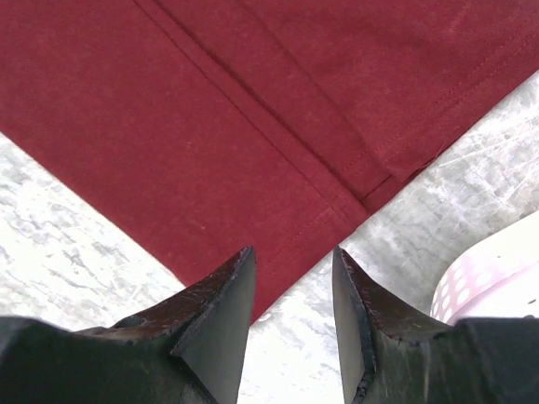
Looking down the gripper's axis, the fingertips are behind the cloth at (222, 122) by 3.3 inches.
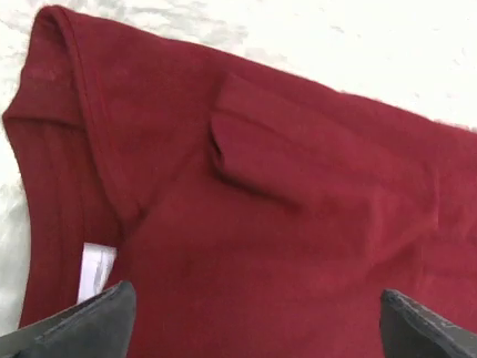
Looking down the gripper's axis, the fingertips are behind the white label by 2.2 inches.
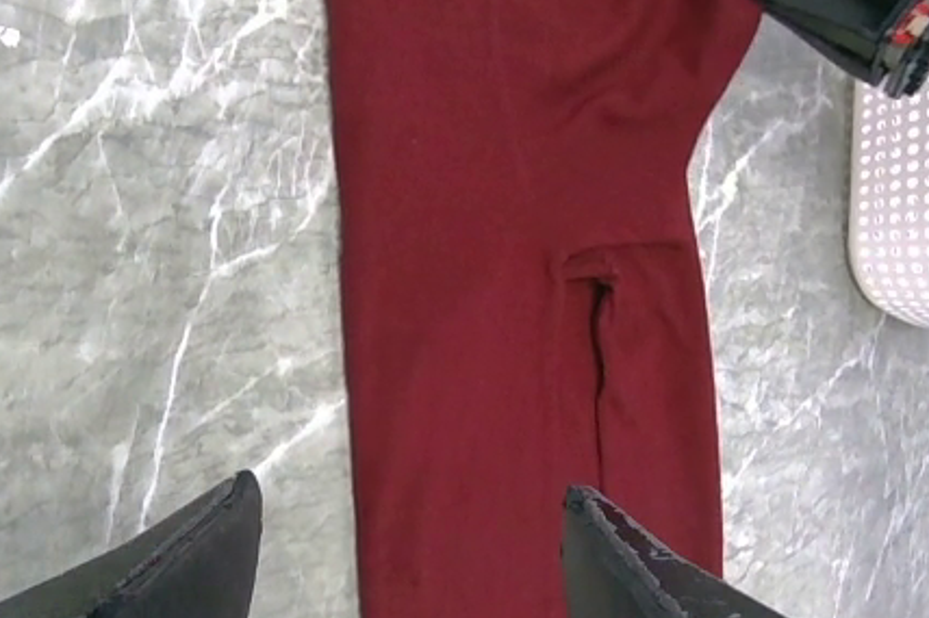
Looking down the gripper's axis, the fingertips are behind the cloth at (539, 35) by 12.5 inches.
